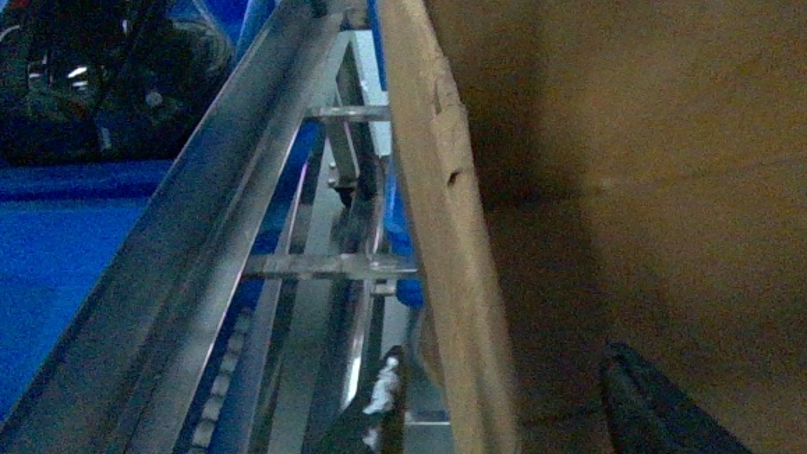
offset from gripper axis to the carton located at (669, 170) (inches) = 5.4 to the right; 3.3 down
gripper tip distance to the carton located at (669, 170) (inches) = 12.6
